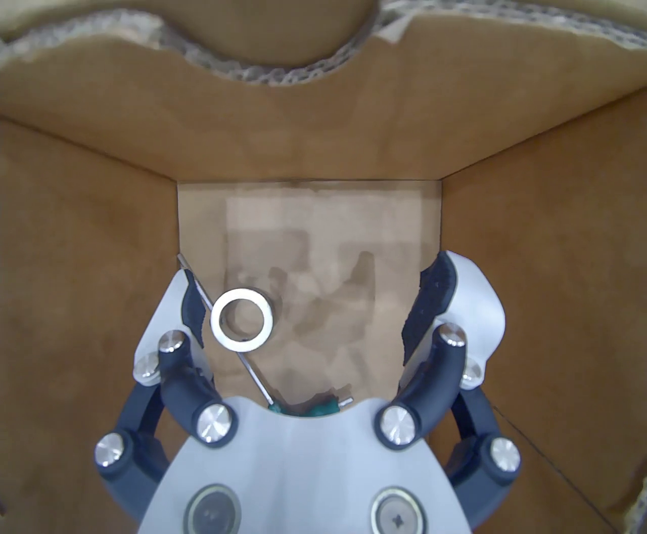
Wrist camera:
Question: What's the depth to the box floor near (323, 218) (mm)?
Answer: ~197 millimeters.

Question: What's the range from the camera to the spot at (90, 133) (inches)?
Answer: ~4 inches.

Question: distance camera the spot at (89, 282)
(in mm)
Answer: ~121 millimeters.

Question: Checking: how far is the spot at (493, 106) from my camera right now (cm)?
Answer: ~8 centimeters.

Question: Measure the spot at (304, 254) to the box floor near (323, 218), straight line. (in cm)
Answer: ~3 centimeters.

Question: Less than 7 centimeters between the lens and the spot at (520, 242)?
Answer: No.

